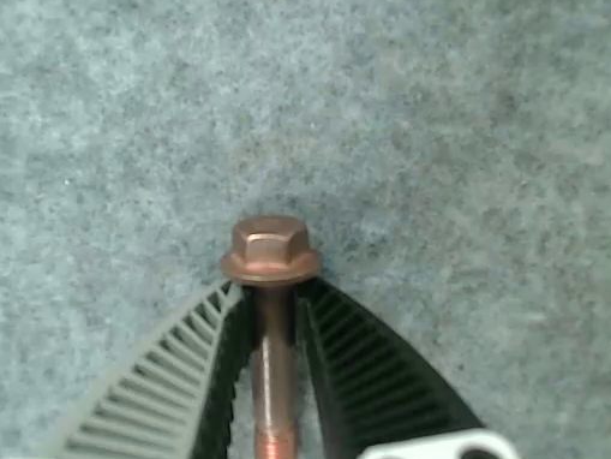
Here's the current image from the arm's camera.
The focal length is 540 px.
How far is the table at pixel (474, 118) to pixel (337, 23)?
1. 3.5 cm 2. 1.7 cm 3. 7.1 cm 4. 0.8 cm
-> 1.
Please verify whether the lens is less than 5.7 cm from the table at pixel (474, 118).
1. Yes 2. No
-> 2.
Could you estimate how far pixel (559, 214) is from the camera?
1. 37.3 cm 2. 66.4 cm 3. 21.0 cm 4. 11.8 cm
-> 4.
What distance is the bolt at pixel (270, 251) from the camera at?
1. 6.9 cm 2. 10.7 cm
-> 2.
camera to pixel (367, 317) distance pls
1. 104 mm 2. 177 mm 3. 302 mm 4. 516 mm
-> 1.
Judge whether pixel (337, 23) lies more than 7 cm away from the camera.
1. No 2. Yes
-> 2.
